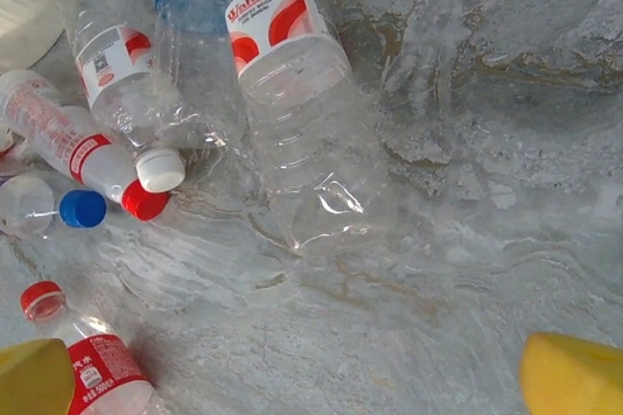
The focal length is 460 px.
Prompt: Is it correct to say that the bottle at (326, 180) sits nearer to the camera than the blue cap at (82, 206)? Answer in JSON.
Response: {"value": "yes"}

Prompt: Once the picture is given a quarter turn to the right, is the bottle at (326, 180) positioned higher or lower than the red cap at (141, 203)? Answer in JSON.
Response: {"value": "lower"}

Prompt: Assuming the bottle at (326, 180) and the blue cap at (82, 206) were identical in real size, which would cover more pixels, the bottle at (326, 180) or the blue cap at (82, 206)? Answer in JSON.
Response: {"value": "the bottle"}

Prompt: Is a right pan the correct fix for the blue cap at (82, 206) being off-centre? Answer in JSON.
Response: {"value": "no"}

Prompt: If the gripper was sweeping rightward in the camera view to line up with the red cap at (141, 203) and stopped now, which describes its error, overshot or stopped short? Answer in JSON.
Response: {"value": "overshot"}

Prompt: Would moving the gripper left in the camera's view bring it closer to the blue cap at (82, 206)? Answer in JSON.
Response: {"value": "yes"}

